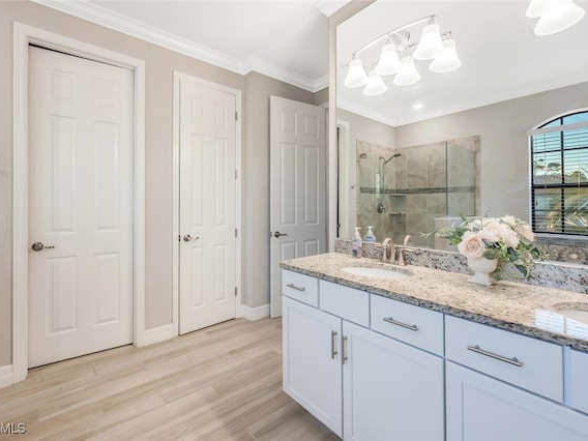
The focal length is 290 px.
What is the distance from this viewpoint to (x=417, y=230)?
173 cm

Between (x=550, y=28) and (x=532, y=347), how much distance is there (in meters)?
1.34

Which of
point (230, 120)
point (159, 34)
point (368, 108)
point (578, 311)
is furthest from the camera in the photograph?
point (230, 120)

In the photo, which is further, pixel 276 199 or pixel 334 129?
pixel 276 199

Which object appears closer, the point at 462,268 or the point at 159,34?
the point at 462,268

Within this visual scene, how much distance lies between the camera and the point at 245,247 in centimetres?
309

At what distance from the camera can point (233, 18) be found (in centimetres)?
228

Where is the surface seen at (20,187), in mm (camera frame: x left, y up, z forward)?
(1859, 221, 1880)

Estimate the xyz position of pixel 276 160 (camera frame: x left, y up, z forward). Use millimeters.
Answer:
(189, 641, 3072)

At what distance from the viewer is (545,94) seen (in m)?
1.29

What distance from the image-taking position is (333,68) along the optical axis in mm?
2170

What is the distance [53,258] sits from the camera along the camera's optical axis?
83.0 inches

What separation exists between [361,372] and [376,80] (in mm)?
1791

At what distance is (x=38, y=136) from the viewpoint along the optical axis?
2028 millimetres

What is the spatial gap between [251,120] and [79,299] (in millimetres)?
2242

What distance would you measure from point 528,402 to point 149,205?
2.61 m

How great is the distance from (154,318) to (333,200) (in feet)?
6.17

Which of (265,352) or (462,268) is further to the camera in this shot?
(265,352)

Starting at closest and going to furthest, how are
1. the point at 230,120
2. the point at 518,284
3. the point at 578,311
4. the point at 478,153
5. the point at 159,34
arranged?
the point at 578,311 → the point at 518,284 → the point at 478,153 → the point at 159,34 → the point at 230,120

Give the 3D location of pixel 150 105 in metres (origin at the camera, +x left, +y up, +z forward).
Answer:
(1.26, 1.01, 2.46)

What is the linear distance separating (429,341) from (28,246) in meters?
2.59

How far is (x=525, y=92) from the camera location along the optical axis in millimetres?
1340

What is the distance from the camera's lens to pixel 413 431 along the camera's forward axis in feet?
3.68
